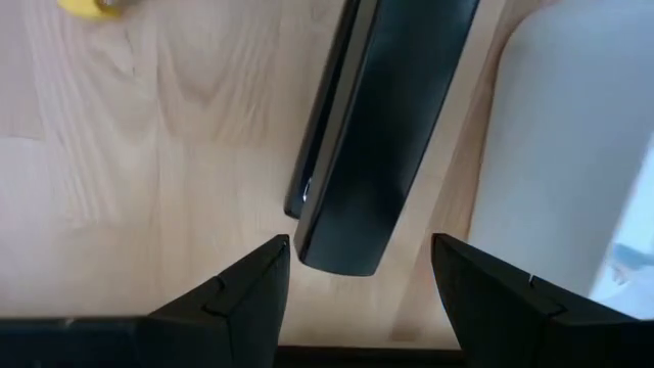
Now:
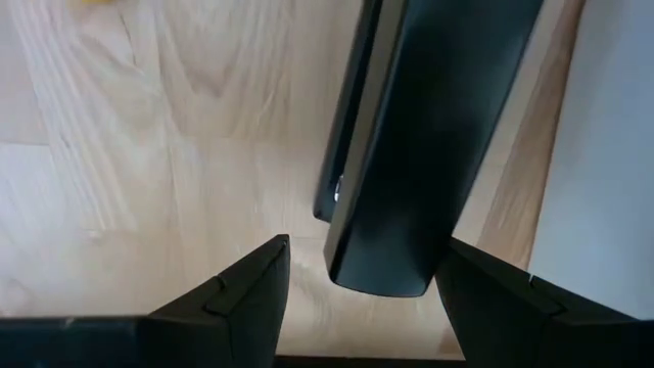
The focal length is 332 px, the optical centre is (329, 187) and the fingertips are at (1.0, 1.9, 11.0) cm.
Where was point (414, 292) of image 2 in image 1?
[366, 272]
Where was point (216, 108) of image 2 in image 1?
[203, 116]
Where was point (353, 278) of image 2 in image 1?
[318, 257]
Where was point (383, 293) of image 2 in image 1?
[342, 270]
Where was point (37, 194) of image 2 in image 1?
[25, 185]
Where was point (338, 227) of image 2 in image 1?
[308, 216]
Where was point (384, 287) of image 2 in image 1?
[343, 265]
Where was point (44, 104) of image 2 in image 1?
[45, 104]
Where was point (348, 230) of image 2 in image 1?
[317, 218]
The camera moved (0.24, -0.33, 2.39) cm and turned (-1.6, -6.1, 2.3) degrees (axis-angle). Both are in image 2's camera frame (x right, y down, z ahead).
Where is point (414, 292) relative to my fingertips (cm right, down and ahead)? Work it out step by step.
Match in image 1: (366, 272)
Lens distortion: small
With the camera's turn undone = (366, 272) rotated by (1.6, 6.1, -2.3) degrees = (405, 261)
Disparity in y = 261 - 292 = -31 px
Pixels from centre = 261 - 187 = 74 px
Depth = (focal length · move down - pixels from centre · move ahead) / disparity = (332 · (-0.33) - 74 · 2.39) / (-31) = (-109.56 - 176.86) / (-31) = -286.42 / (-31) = 9.2 cm
Right of the camera = (x - centre x) · depth / focal length = (414 - 329) · 9.2 / 332 = 2.4 cm
Down from the camera = (y - centre y) · depth / focal length = (292 - 187) · 9.2 / 332 = 2.9 cm
From the fingertips = (right, down, depth) - fingertips = (2.4, 2.9, 9.2) - (1.0, 1.9, 11.0) = (1.4, 1.0, -1.8) cm
Between the fingers? yes
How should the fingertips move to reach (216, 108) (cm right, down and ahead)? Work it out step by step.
Match in image 1: (203, 116)
Lens distortion: small
With the camera's turn undone = (203, 116) rotated by (1.6, 6.1, -2.3) degrees = (239, 113)
Disparity in x = 239 - 216 = 23 px
Pixels from centre = 239 - 329 = -90 px
Depth = (focal length · move right - pixels from centre · move ahead) / disparity = (332 · 0.24 - (-90) · 2.39) / 23 = (79.68 - (-215.1)) / 23 = 294.78 / 23 = 12.8 cm
Right of the camera = (x - centre x) · depth / focal length = (216 - 329) · 12.8 / 332 = -4.4 cm
Down from the camera = (y - centre y) · depth / focal length = (108 - 187) · 12.8 / 332 = -3.0 cm
From the fingertips = (right, down, depth) - fingertips = (-4.4, -3.0, 12.8) - (1.0, 1.9, 11.0) = (-5.4, -4.9, 1.8) cm
Between the fingers? no
